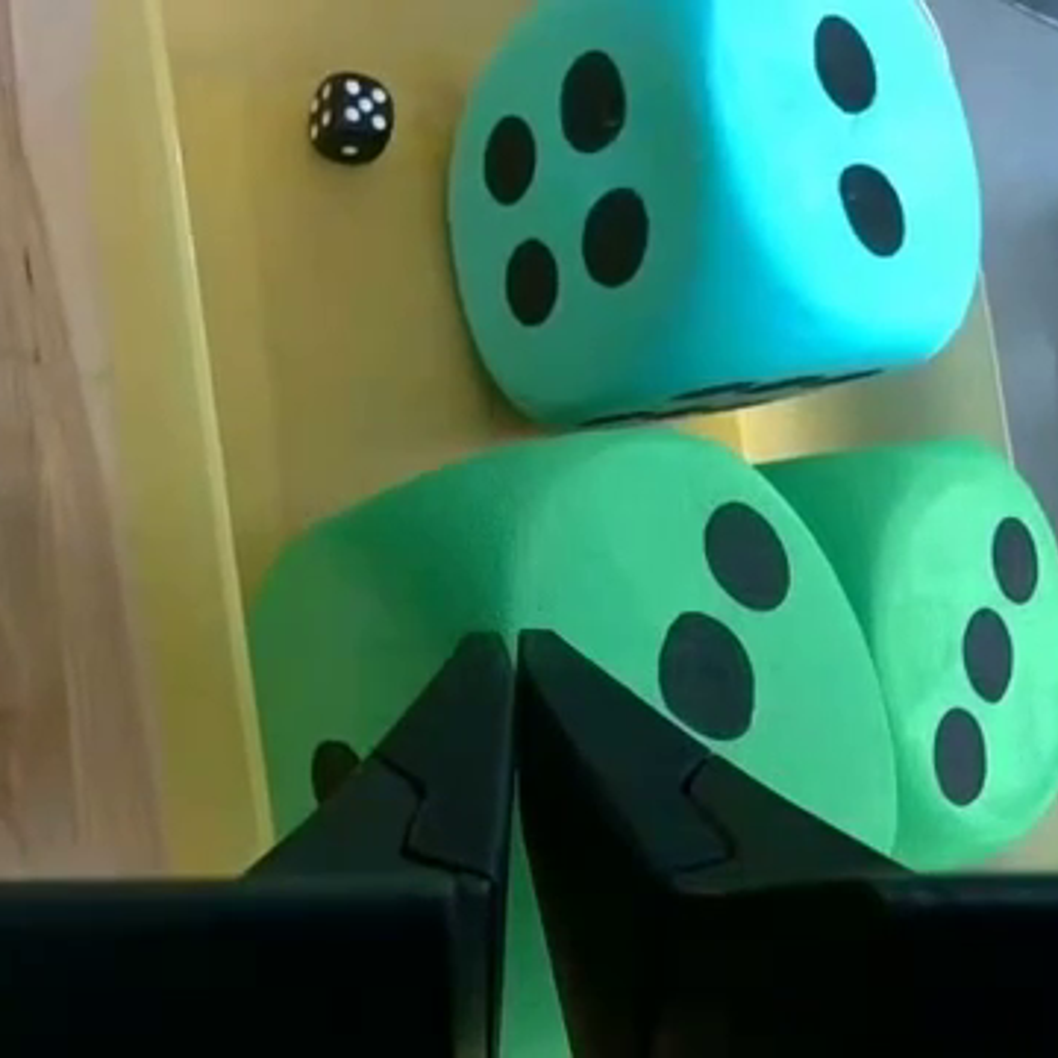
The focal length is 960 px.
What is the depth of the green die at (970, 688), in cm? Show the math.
Actual span ≈ 7.7 cm
Edges: (888, 448), (1022, 837)
Span in pixels = √((1022 - 888)² + (837 - 448)²) = 411 px
Distance = focal length × actual span / span in pixels = 960 × 7.7 / 411 = 18.0 cm
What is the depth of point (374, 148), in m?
0.204
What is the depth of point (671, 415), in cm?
22.1
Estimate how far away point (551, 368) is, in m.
0.192
